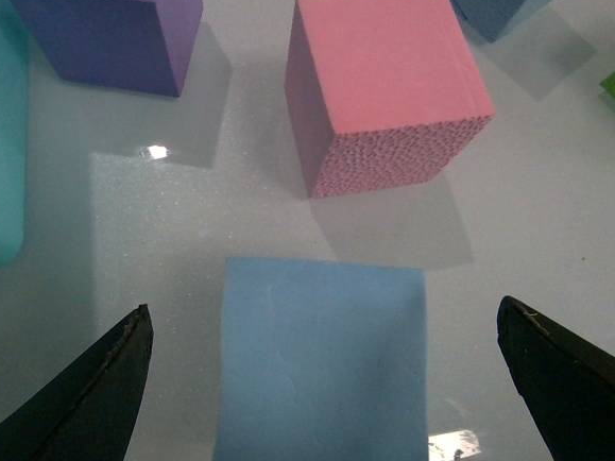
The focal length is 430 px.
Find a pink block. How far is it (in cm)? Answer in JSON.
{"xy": [387, 79], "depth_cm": 14.4}
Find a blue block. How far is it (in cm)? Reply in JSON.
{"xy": [322, 360], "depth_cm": 11.0}
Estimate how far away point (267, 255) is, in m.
0.18
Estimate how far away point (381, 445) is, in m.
0.10
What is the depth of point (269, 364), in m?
0.11
